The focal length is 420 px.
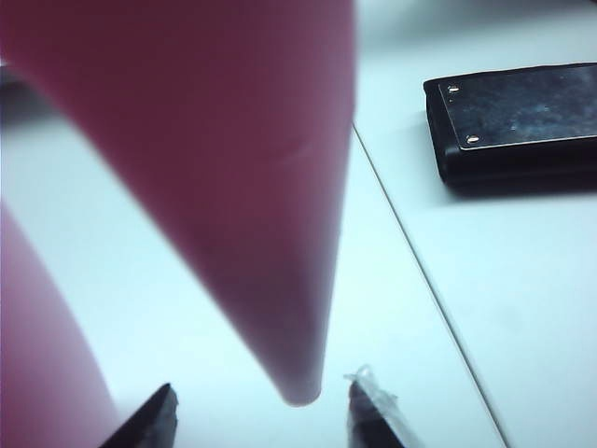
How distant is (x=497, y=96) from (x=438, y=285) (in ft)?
0.41

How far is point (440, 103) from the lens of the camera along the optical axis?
0.860 ft

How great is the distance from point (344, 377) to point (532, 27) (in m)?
0.34

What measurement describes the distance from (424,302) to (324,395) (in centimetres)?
6.5

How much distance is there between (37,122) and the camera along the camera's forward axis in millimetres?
354

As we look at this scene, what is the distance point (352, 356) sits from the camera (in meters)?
0.19

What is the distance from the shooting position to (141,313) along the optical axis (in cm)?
21.9

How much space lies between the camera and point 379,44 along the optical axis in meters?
0.37

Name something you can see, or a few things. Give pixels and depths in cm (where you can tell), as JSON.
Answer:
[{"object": "watering can", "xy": [215, 168]}, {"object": "bench", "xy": [485, 281], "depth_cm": 20.8}, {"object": "black rectangular block", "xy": [518, 122], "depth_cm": 23.8}]

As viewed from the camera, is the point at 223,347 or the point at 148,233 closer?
the point at 223,347

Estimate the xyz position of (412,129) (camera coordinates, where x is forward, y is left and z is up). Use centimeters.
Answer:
(29.0, -7.4, 6.4)

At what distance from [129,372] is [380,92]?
0.25 meters

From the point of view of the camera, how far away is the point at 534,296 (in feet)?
0.66

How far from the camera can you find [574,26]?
35.0 cm

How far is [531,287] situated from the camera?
203mm

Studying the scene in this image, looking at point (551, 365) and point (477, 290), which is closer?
point (551, 365)

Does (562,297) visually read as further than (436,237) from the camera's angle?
No

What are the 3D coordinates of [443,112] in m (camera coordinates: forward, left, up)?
(0.256, -0.084, 0.066)
